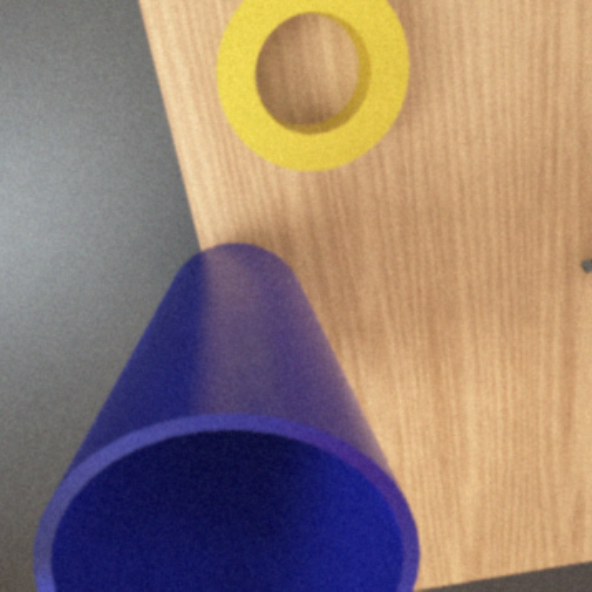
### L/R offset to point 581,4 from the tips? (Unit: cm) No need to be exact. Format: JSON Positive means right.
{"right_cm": 9}

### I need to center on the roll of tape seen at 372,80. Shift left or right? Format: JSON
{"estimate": "right"}

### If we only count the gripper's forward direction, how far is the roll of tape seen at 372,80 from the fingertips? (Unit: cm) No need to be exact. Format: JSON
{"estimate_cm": 9}

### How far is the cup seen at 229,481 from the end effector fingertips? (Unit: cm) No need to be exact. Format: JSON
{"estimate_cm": 6}

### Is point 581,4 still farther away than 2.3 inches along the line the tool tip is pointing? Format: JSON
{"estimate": true}

